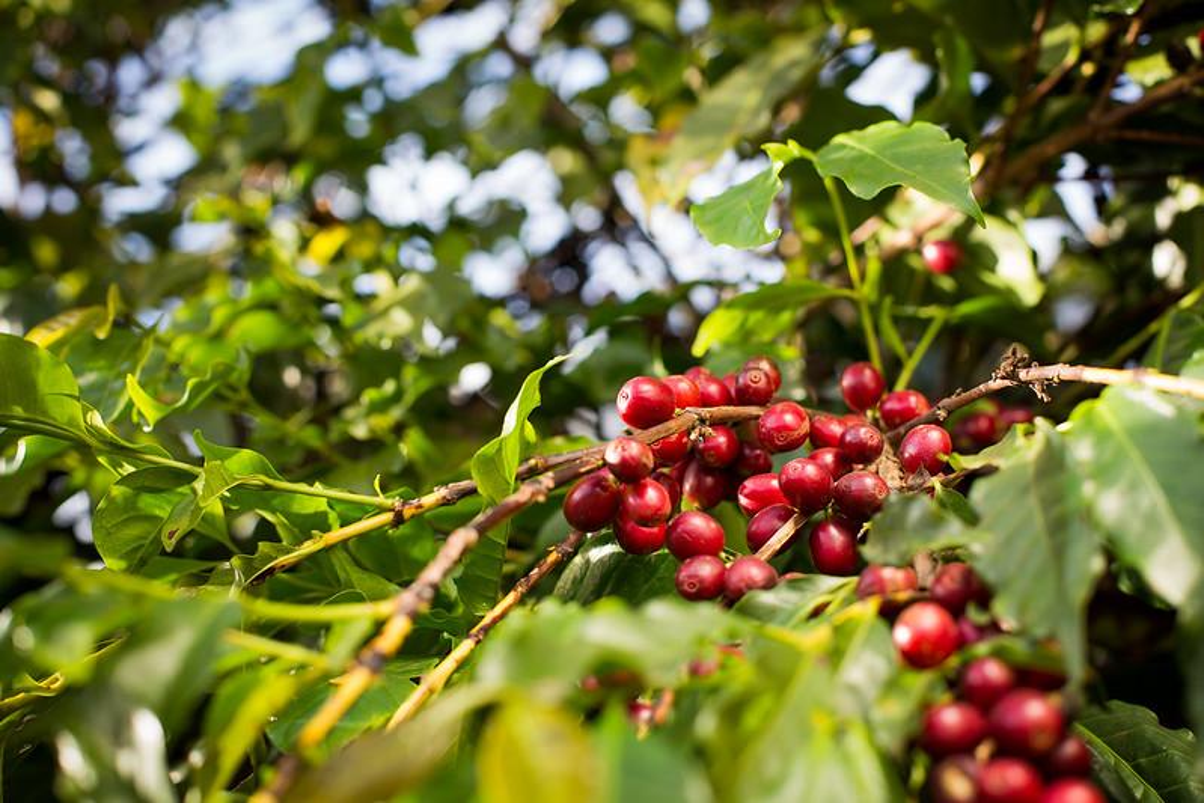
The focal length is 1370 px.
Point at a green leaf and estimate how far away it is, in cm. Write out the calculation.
Location: (901, 163)
Opposite edges: (820, 148), (969, 177)
Apparent span = √((969 − 820)² + (177 − 148)²) = 152 px
True span ≈ 4.2 cm
Depth = focal length × true span ÷ apparent span = 1370 × 4.2 ÷ 152 = 37.9 cm
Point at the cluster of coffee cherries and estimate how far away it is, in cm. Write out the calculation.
Location: (751, 472)
Opposite edges: (564, 505), (950, 439)
Apparent span = √((950 − 564)² + (505 − 439)²) = 392 px
True span ≈ 10.2 cm
Depth = focal length × true span ÷ apparent span = 1370 × 10.2 ÷ 392 = 35.6 cm
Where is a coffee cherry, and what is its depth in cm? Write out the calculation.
Location: (1026, 723)
Opposite edges: (990, 713), (1063, 732)
Apparent span = √((1063 − 990)² + (732 − 713)²) = 75 px
True span ≈ 1.4 cm
Depth = focal length × true span ÷ apparent span = 1370 × 1.4 ÷ 75 = 25.6 cm
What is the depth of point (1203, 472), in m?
0.28
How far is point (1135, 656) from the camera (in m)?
0.49
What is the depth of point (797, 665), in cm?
27.0
